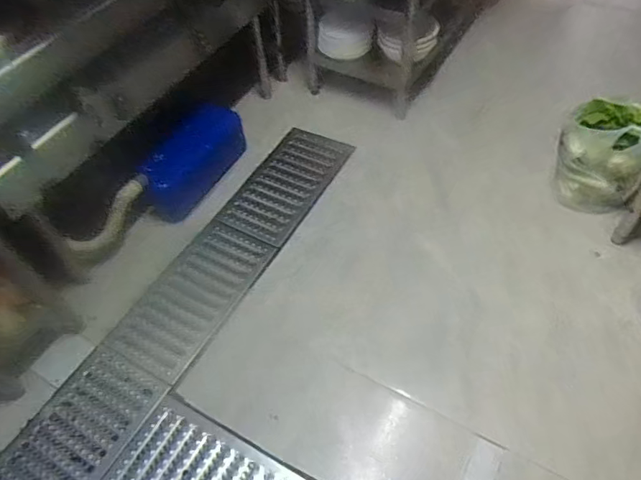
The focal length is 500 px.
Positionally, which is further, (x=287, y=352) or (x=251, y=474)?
(x=287, y=352)

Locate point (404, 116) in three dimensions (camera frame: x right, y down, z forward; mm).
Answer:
(336, -491, 1973)

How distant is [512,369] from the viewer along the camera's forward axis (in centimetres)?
138.1

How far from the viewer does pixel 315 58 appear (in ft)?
6.708

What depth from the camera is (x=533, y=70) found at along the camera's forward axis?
80.33 inches

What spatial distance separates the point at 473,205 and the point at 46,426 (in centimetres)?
143.7

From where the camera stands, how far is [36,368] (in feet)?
4.670

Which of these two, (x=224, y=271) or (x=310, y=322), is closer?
(x=310, y=322)

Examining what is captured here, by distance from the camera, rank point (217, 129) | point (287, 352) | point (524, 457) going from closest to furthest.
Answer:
point (524, 457) < point (287, 352) < point (217, 129)

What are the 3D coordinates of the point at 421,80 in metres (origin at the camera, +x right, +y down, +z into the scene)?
(0.402, -0.633, 1.972)

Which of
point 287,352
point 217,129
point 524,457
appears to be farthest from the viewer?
point 217,129

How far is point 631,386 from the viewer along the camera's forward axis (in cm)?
130.6

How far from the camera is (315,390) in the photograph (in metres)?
1.378

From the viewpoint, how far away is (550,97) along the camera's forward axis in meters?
1.933

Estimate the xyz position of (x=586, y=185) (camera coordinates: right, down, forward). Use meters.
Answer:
(0.848, -0.173, 1.578)

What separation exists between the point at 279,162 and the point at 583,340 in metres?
1.210

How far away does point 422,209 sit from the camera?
5.592ft

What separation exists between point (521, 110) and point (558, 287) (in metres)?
0.711

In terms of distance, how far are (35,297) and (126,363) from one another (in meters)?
0.347

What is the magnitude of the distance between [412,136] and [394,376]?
3.223 ft

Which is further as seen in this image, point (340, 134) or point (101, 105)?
point (340, 134)

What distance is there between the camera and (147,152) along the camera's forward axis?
5.459 feet

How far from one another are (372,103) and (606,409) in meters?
1.360
